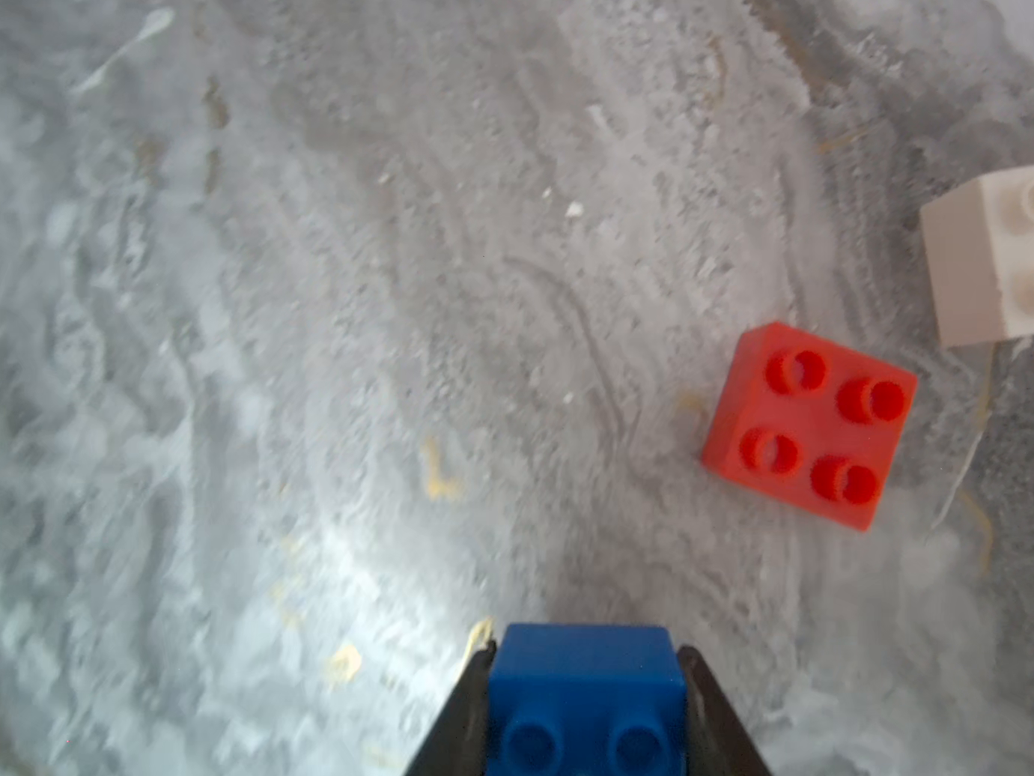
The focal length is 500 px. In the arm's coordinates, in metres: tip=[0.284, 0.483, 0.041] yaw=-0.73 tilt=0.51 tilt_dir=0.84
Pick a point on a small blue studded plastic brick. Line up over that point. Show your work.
Small blue studded plastic brick: at (585, 736)
Where the gripper would land: (592, 680)
Error right in the picture ≈ -0.001 m
Error up in the picture ≈ 0.001 m
Picture right, in the arm's axes = (cos(yaw), sin(yaw)) = (cos(-0.73), sin(-0.73)) = (0.745, -0.667)
Picture up, in the arm's axes = (-sin(yaw), cos(yaw)) = (0.667, 0.745)
Move = error right * picture right + error up * picture up = -0.001 * (0.745, -0.667) + 0.001 * (0.667, 0.745) = (0.000, 0.001) m
Goal = tip + move = (0.284, 0.483) + (0.000, 0.001) = (0.284, 0.484) m
Distance to move = sqrt(0.000^2 + 0.001^2) = 0.001 m
Lined up to begin with (within 0.02 m)? 0.001 < 0.02, so yes
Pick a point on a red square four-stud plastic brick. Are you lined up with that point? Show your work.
Red square four-stud plastic brick: at (808, 423)
Where the gripper would land: (592, 680)
Error right in the picture ≈ 0.042 m
Error up in the picture ≈ 0.046 m
Picture right, in the arm's axes = (cos(yaw), sin(yaw)) = (cos(-0.73), sin(-0.73)) = (0.745, -0.667)
Picture up, in the arm's axes = (-sin(yaw), cos(yaw)) = (0.667, 0.745)
Move = error right * picture right + error up * picture up = 0.042 * (0.745, -0.667) + 0.046 * (0.667, 0.745) = (0.062, 0.006) m
Goal = tip + move = (0.284, 0.483) + (0.062, 0.006) = (0.346, 0.489) m
Distance to move = sqrt(0.062^2 + 0.006^2) = 0.062 m
Lined up (within 0.02 m)? 0.062 >= 0.02, so no
